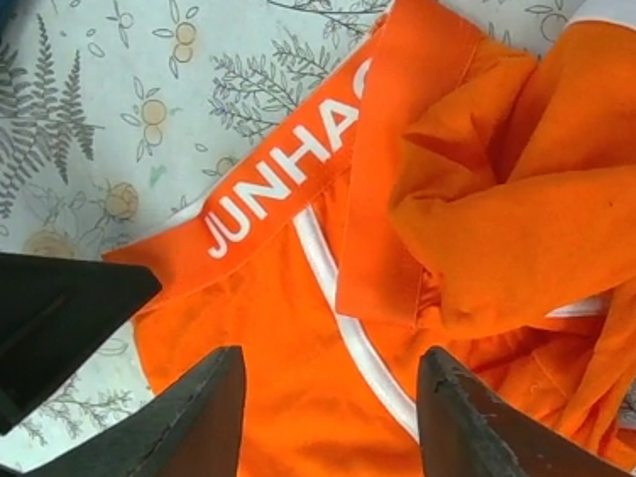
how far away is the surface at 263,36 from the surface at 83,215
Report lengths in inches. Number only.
5
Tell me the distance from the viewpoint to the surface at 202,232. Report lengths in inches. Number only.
12
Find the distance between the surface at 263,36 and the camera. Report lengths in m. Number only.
0.30
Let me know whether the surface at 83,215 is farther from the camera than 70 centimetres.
No.
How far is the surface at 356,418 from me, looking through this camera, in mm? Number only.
290
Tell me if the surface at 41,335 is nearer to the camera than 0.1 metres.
No.
